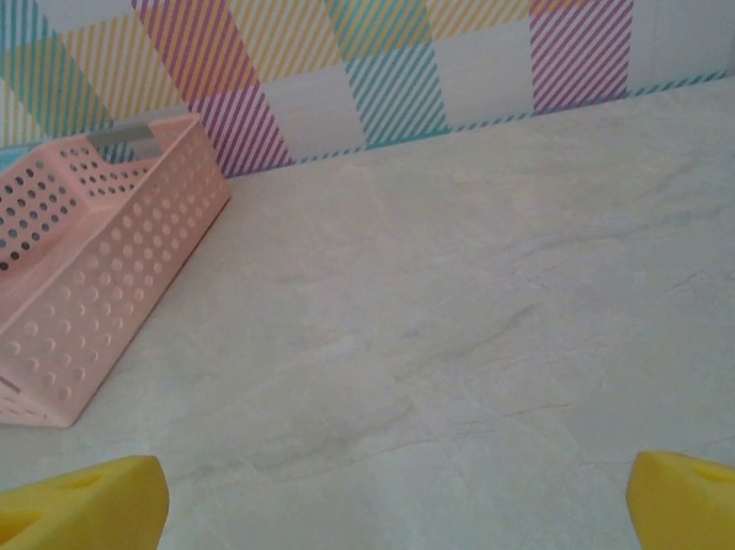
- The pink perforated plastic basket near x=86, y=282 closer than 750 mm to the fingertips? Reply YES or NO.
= YES
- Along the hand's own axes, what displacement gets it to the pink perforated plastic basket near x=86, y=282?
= left: 203 mm, down: 60 mm, forward: 222 mm
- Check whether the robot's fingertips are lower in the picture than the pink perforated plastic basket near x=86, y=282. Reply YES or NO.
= YES
